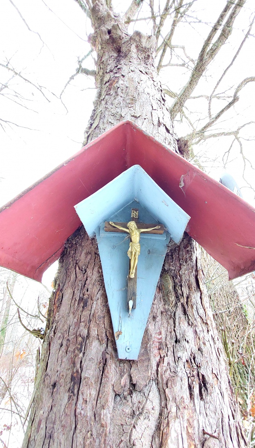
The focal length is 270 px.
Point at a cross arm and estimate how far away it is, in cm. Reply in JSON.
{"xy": [138, 225], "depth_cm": 69.0}
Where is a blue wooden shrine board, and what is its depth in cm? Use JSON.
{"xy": [119, 244], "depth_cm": 70.3}
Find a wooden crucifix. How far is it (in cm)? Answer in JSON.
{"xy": [133, 248], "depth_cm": 64.5}
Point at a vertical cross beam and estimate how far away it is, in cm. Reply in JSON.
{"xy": [133, 280], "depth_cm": 63.3}
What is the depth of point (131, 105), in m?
1.030
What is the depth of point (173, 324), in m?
0.628
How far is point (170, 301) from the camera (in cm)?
66.8
